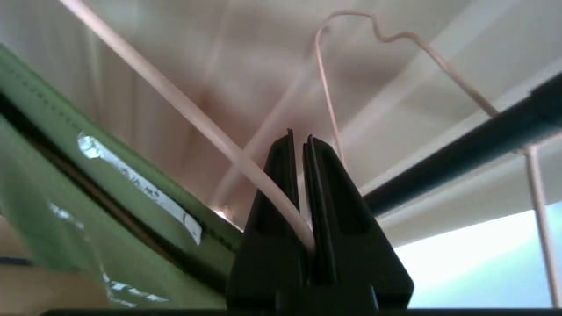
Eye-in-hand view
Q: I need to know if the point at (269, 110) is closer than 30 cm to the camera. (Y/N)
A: N
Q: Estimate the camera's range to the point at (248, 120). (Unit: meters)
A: Close to 0.552 m.
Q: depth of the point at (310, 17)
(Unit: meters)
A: Maybe 0.352 m.
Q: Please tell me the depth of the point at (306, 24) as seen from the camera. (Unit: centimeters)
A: Looks like 36.1 cm.
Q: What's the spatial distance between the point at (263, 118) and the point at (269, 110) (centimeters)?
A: Best guess: 2.9 cm.
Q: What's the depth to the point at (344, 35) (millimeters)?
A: Around 372 mm.
